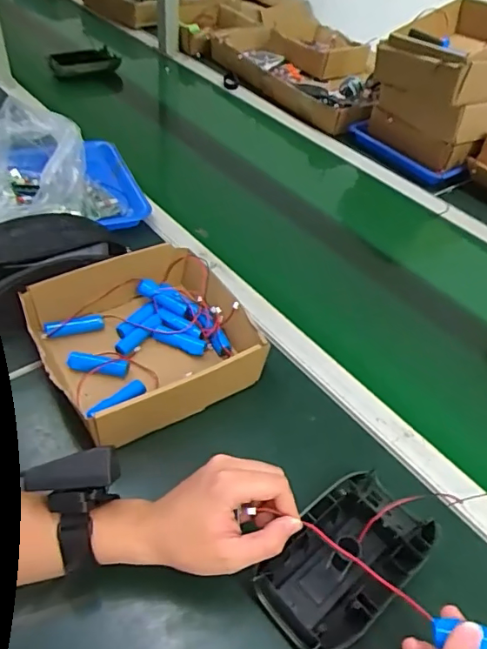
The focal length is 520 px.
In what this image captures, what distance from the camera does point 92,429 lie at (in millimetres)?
484

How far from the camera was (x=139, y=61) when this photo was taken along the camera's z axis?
146.4cm

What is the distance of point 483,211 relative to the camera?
3.143 ft

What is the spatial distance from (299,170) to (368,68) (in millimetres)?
379

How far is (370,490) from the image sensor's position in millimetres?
495

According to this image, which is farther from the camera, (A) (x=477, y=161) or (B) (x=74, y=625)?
(A) (x=477, y=161)

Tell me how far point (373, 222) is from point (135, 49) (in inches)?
32.85

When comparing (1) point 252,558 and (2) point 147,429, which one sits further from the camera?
(2) point 147,429

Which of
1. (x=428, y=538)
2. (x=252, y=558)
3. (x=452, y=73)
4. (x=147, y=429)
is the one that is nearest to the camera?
(x=252, y=558)

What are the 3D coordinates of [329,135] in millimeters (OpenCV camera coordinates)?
(183, -405, 1115)

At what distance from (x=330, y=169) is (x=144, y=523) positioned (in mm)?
940

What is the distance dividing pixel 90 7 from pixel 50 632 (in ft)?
5.496

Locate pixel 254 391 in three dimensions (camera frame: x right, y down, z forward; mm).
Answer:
(12, 77, 598)

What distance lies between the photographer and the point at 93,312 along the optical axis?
2.110 ft

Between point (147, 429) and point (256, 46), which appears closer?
point (147, 429)

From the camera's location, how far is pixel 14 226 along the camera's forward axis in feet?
2.335

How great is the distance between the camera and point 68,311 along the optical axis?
0.626 m

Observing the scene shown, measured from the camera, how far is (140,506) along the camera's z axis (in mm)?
433

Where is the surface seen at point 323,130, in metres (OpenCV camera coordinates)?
(0.175, -0.422, 1.129)

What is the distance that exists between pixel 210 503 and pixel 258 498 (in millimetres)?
38

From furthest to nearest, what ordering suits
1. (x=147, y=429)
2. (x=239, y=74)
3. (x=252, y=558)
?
(x=239, y=74), (x=147, y=429), (x=252, y=558)

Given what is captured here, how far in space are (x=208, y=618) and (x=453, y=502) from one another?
24.2 centimetres

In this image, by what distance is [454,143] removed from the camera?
3.116 ft
